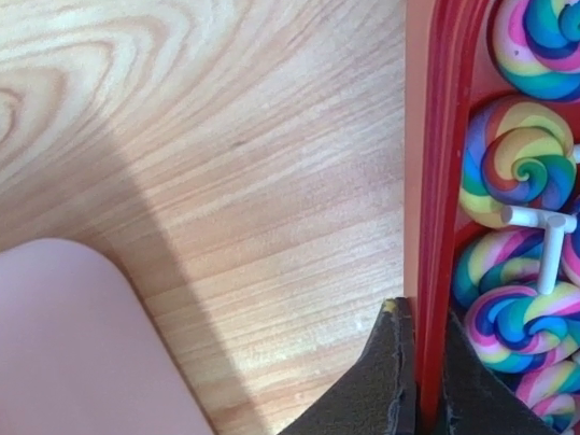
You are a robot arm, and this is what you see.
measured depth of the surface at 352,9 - 20 cm
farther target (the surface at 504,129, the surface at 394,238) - the surface at 394,238
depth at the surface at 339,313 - 23 cm
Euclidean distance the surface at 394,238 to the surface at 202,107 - 7 cm
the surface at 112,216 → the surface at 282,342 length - 7 cm
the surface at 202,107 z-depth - 22 cm
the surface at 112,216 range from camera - 24 cm
